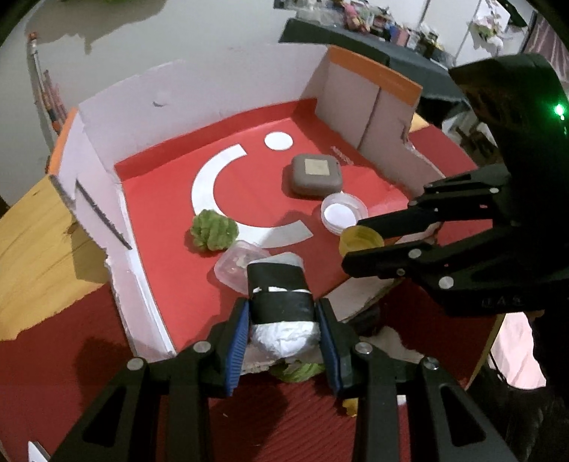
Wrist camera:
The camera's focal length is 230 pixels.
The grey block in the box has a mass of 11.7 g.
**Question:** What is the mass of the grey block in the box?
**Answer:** The grey block has a mass of 11.7 g.

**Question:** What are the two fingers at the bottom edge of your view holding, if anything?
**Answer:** They are holding a white object with a black band around it.

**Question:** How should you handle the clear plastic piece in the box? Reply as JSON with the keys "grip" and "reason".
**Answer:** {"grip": "gentle", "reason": "thin clear plastic could crack or bend if squeezed hard"}

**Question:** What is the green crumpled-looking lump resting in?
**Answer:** The open box with the red bottom

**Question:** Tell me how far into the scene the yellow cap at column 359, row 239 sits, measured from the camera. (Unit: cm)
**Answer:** 14.9

